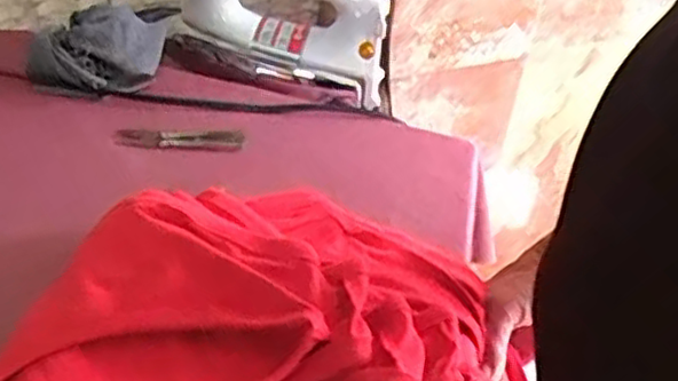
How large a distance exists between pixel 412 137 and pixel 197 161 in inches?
7.55

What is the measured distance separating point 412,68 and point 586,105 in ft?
0.977

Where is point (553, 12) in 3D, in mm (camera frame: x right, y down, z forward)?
(249, -209, 975)

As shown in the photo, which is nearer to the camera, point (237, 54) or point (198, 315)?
point (198, 315)

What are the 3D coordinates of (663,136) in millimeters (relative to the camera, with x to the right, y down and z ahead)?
(119, -19, 308)

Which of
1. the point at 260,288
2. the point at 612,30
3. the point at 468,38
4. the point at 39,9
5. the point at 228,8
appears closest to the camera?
the point at 260,288

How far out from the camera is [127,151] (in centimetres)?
59.1

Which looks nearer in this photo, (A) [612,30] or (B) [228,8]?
(B) [228,8]

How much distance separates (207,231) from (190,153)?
0.606 ft

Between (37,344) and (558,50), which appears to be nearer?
(37,344)

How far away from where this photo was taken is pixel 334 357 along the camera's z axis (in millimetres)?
385

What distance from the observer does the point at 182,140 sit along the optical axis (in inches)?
23.99

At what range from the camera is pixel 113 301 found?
38.7 cm

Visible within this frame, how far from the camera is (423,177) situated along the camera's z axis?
2.083 ft

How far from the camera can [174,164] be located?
596mm

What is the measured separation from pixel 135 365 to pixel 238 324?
59mm

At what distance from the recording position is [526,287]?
0.528 meters

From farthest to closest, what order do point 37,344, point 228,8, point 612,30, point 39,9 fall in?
point 612,30
point 39,9
point 228,8
point 37,344

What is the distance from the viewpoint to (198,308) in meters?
0.397

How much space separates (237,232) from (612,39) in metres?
0.750

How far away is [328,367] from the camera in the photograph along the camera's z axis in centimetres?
38.2

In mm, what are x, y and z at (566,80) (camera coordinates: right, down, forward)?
(284, -138, 1046)

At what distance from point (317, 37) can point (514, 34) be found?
31.3 centimetres
